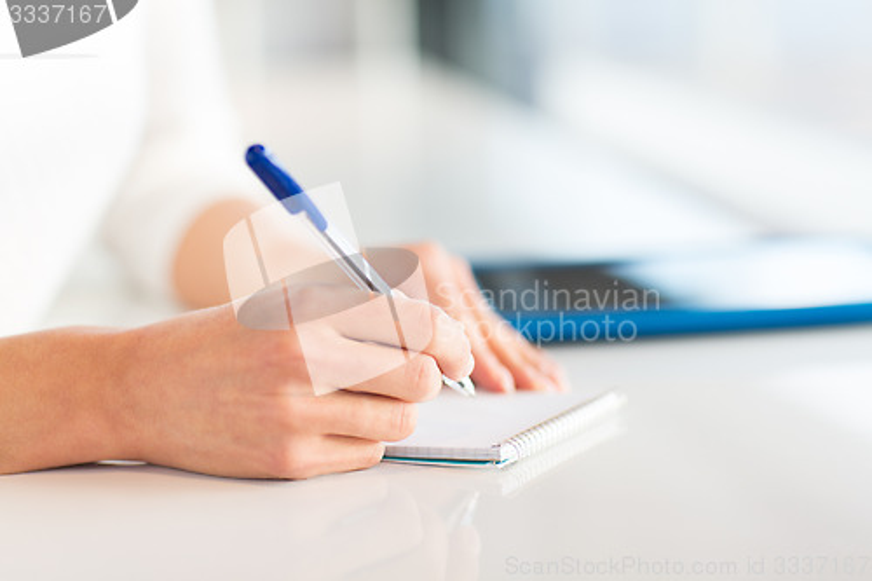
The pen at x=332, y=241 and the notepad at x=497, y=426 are 5.1 inches apart.
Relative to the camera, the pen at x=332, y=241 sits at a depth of 22.3 inches.
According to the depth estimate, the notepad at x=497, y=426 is 25.2 inches from the camera.
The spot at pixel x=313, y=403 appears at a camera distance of 22.7 inches.
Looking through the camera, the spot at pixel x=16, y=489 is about 23.5 inches away.
